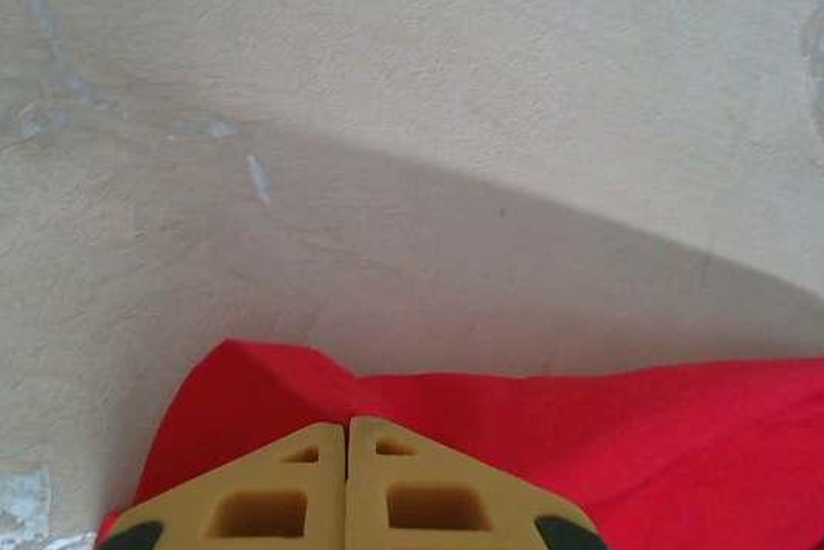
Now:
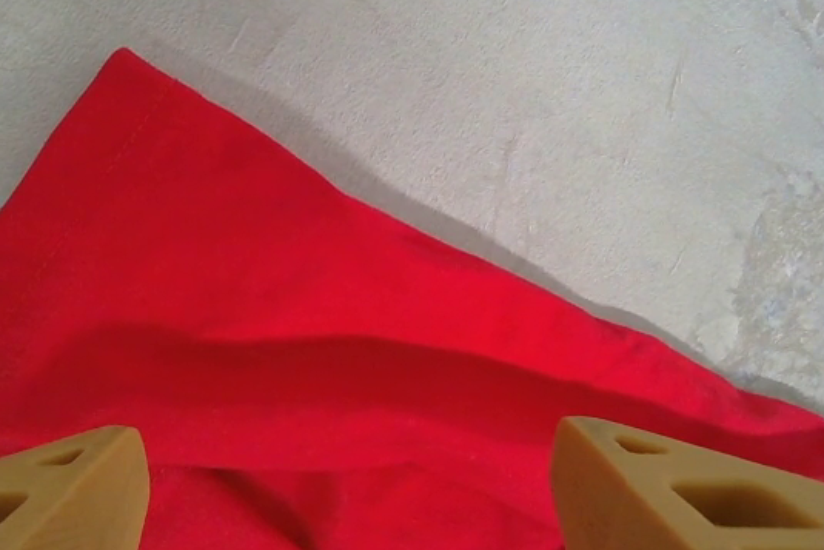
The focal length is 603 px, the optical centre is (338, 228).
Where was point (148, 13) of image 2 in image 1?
[188, 333]
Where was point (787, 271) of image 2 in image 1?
out of view
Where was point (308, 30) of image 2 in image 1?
[340, 309]
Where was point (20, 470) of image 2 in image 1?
on the gripper
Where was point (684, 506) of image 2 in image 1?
on the gripper
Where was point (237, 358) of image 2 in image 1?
out of view
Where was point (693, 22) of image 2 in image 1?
[720, 196]
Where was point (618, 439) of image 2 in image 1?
on the gripper
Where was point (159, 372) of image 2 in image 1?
out of view
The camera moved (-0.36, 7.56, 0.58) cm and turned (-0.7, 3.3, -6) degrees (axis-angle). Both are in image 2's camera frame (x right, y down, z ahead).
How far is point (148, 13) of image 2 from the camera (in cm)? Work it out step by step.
Match in image 1: (188, 333)
Lens distortion: small
Corrected for the turn = (188, 333) rotated by (0.7, -3.3, 6) degrees = (141, 309)
Parallax in y = 309 - 13 = 296 px
Pixels from centre = 309 - 228 = 81 px
Depth = (focal length * move down - pixels from centre * move ahead) / parallax = (603 * 7.56 - 81 * 0.58) / 296 = (4558.68 - 46.98) / 296 = 4511.7 / 296 = 15.2 cm
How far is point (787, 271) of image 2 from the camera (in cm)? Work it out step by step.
Match in image 1: out of view, so can't triangulate
Depth: about 24.8 cm
